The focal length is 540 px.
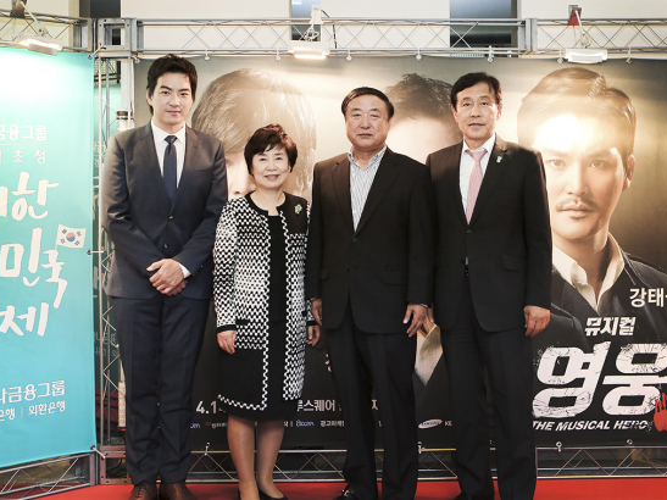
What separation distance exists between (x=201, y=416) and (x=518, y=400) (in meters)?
1.95

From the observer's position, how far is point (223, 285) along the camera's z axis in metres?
2.68

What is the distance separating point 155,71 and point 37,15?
0.99 m

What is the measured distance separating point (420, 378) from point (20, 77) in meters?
3.08

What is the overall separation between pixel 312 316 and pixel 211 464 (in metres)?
1.45

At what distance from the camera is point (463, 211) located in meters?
2.72

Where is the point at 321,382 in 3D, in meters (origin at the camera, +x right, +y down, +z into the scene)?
(-0.08, 0.86, 3.49)

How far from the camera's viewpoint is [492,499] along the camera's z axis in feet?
9.19

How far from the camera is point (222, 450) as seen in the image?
341cm

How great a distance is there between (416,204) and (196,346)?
1397 millimetres

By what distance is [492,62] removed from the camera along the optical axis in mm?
3523

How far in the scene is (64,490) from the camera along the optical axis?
10.5ft

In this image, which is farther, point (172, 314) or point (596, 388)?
point (596, 388)

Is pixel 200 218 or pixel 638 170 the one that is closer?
pixel 200 218

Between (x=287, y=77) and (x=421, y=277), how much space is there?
5.59 ft

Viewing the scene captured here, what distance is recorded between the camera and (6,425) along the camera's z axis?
310 cm

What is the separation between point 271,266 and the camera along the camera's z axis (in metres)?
2.67

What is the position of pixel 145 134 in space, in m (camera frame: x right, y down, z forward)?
(-1.03, -0.63, 2.93)

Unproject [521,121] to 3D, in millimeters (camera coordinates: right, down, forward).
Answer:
(1223, -838, 3513)

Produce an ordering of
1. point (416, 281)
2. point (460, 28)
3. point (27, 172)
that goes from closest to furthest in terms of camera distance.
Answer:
1. point (416, 281)
2. point (27, 172)
3. point (460, 28)

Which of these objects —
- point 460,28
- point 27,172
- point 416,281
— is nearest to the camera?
point 416,281

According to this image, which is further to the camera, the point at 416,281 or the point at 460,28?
the point at 460,28

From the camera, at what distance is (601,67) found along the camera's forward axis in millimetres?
3528
